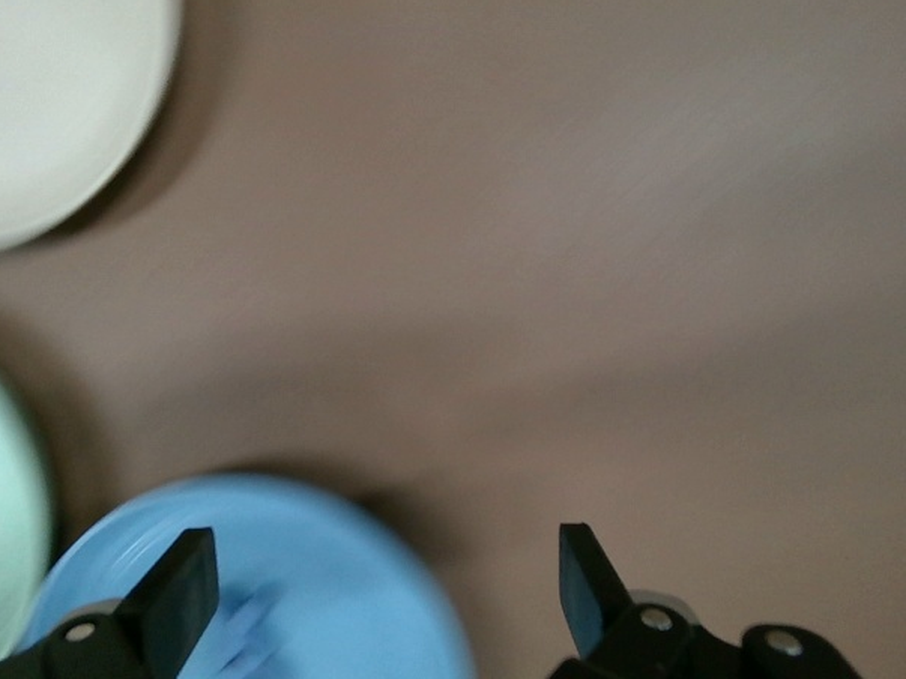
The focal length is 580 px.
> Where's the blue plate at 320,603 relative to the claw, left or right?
Left
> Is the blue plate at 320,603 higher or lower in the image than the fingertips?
Lower
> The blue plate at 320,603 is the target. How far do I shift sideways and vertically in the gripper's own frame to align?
Left: 38 mm, down: 80 mm
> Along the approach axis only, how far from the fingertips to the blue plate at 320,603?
91 mm
